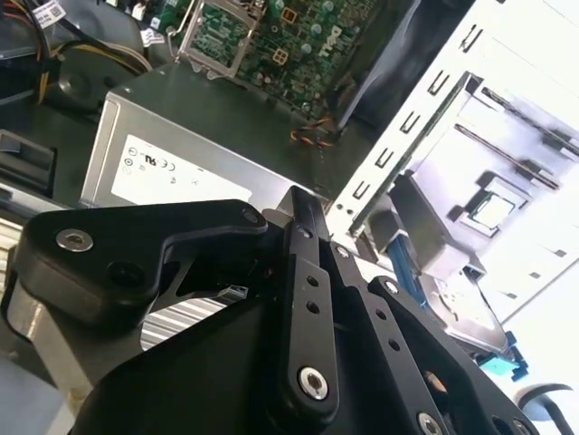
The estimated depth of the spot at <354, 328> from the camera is 8.9 cm.
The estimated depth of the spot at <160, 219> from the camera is 9.0 cm.
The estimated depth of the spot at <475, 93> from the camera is 31.2 cm.
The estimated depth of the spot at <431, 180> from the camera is 37.8 cm.
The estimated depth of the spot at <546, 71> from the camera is 32.8 cm.
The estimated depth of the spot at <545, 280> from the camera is 46.0 cm.
